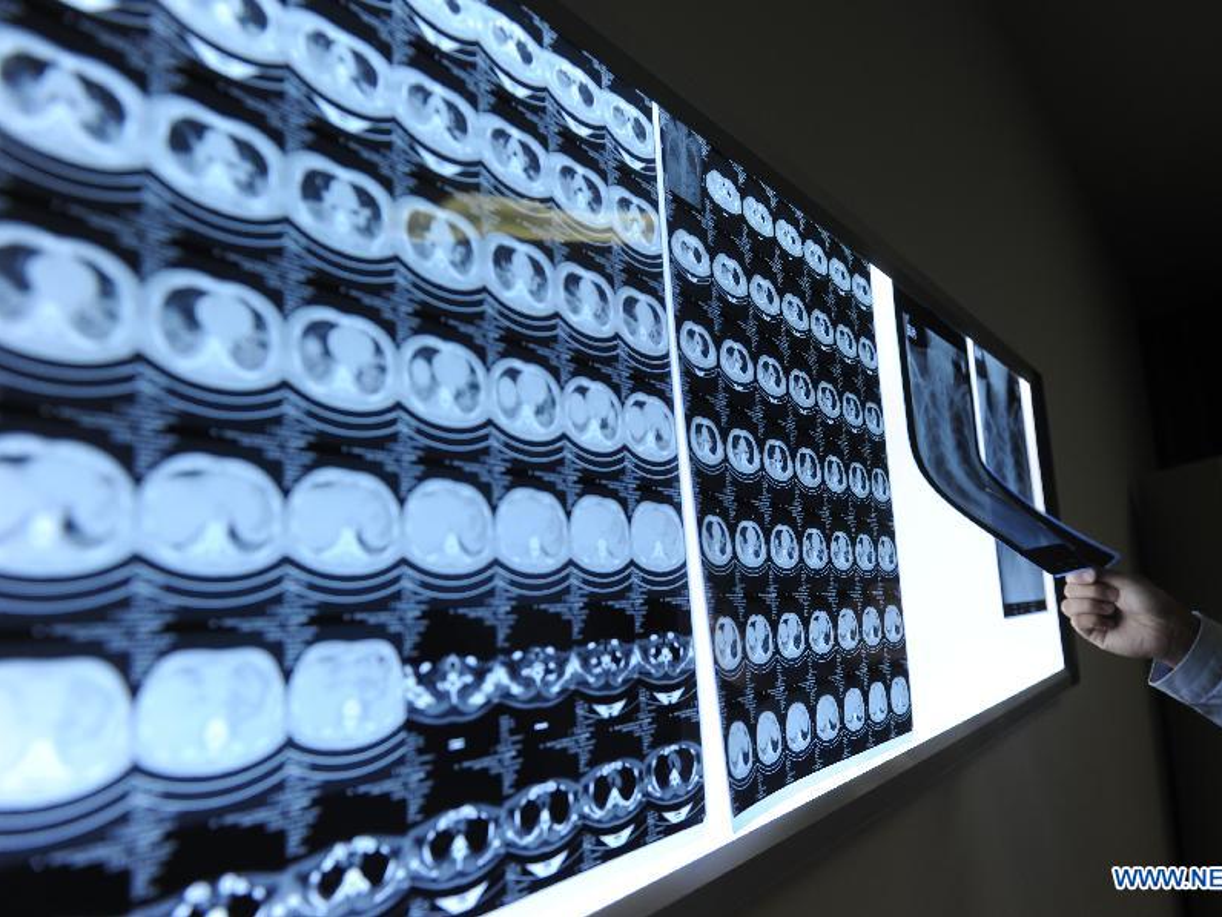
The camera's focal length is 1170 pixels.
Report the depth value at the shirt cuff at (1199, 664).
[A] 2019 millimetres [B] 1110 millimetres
B
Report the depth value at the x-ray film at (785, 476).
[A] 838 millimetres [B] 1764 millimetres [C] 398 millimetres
A
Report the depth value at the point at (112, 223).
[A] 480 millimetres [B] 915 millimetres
A
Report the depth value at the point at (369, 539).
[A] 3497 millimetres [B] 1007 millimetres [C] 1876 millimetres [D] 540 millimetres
D
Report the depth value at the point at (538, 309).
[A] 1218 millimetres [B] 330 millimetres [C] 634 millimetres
C
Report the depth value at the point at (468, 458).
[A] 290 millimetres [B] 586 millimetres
B
